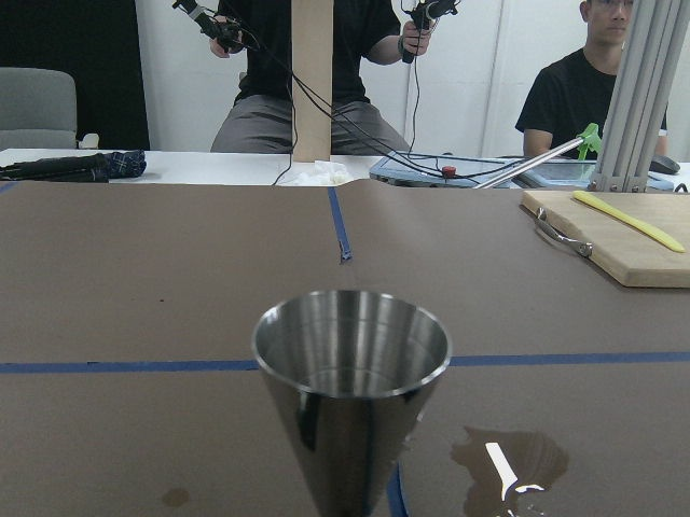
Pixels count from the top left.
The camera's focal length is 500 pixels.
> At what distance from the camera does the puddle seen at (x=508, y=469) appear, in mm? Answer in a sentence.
The puddle seen at (x=508, y=469) has a depth from the camera of 238 millimeters.
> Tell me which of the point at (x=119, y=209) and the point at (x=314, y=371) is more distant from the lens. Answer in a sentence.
Checking the point at (x=119, y=209) against the point at (x=314, y=371), the farther from the camera turns out to be the point at (x=119, y=209).
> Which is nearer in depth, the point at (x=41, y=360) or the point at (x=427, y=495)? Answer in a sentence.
Looking at the point at (x=41, y=360) and the point at (x=427, y=495), what sits nearer the lens is the point at (x=427, y=495).
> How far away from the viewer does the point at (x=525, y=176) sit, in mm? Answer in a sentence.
The scene depth at the point at (x=525, y=176) is 1115 millimeters.
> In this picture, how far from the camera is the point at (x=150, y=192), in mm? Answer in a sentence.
Measured from the camera, the point at (x=150, y=192) is 623 millimeters away.
